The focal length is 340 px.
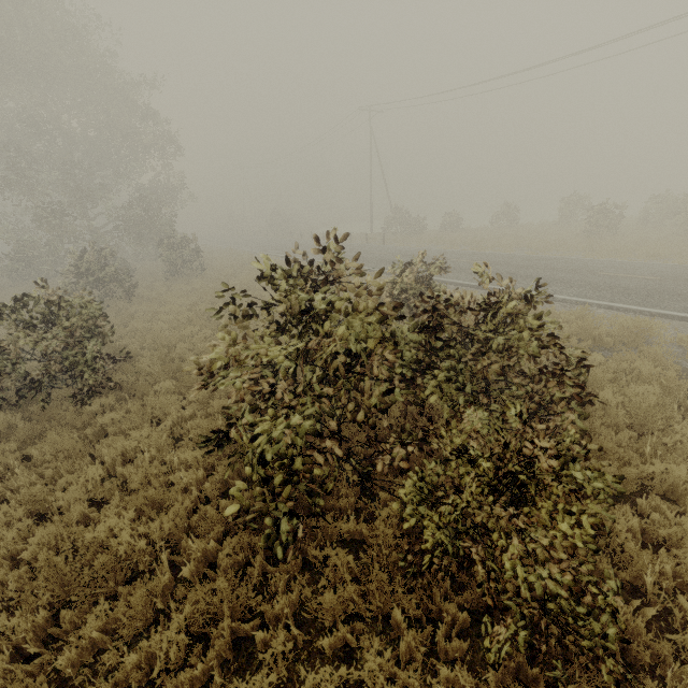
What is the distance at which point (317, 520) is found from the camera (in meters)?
4.98

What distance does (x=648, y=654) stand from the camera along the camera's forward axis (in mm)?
3016

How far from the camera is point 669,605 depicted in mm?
3471

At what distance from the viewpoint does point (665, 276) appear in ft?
42.2

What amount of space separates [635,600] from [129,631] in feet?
17.6

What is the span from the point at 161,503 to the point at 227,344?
287cm

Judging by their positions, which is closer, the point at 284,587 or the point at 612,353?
the point at 284,587

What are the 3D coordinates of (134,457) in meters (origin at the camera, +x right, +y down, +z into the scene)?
(-4.02, 2.18, 6.61)

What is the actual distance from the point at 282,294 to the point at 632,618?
15.2ft

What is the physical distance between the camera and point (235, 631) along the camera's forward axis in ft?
12.1

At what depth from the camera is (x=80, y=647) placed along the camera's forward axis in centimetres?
359

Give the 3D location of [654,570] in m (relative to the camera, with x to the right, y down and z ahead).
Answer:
(3.36, 2.45, 3.73)

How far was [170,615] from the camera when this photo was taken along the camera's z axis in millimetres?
3939

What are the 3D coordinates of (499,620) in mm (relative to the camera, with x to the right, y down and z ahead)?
(1615, 2878, 3576)

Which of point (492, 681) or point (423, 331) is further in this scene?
point (423, 331)

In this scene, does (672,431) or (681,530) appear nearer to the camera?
(681,530)

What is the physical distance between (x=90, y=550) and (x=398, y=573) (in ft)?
13.0

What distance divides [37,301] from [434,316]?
8.67 meters

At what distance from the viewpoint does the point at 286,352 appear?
3.76 meters

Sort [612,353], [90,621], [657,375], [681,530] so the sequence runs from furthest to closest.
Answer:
1. [612,353]
2. [657,375]
3. [681,530]
4. [90,621]

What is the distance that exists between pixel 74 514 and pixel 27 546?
57cm

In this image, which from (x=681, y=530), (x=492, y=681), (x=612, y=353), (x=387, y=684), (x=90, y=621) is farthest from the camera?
(x=612, y=353)

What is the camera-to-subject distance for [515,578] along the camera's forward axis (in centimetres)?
293
